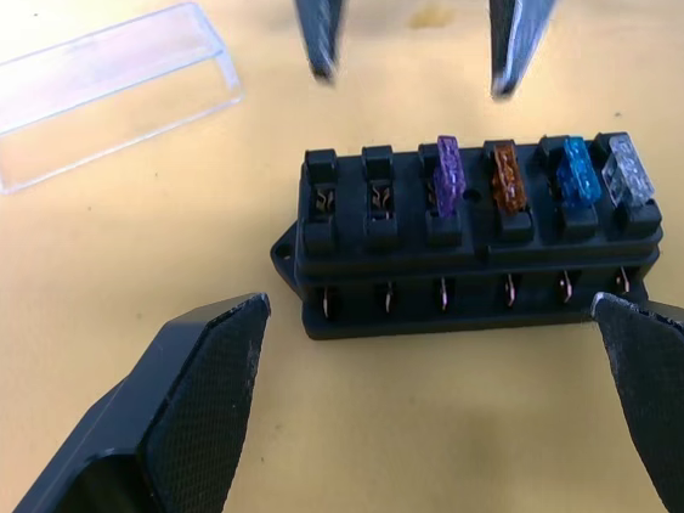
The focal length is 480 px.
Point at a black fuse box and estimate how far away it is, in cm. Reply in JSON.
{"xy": [371, 259], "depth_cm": 11.5}
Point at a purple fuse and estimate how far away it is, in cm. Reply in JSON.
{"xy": [450, 175], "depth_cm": 11.6}
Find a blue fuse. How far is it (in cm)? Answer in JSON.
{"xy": [576, 178], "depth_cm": 11.5}
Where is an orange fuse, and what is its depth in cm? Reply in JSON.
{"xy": [506, 181], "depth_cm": 11.8}
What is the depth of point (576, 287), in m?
0.13
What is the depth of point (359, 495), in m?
0.11
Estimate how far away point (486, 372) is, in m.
0.13
